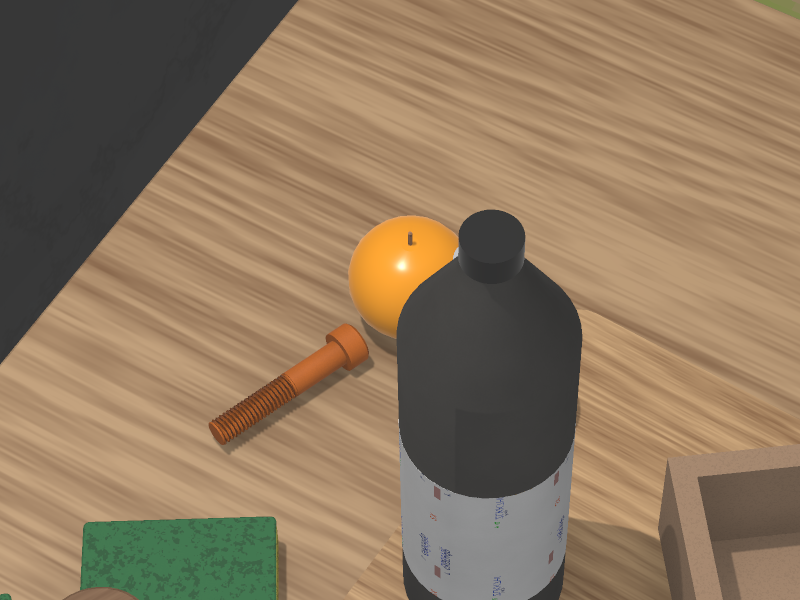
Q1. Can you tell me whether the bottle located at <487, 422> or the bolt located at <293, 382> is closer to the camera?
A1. bottle

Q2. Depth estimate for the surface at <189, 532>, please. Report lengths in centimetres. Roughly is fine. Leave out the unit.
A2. 139

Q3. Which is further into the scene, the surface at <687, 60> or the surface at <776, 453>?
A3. surface at <687, 60>

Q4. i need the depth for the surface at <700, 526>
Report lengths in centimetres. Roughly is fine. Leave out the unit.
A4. 133

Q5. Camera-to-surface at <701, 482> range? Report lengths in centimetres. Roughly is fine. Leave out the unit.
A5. 135

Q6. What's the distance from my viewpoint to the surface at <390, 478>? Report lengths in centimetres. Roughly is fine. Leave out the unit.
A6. 144

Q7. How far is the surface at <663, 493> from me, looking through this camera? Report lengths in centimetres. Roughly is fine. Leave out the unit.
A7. 138

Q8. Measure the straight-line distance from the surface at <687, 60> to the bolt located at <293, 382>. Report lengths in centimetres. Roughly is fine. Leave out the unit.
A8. 35

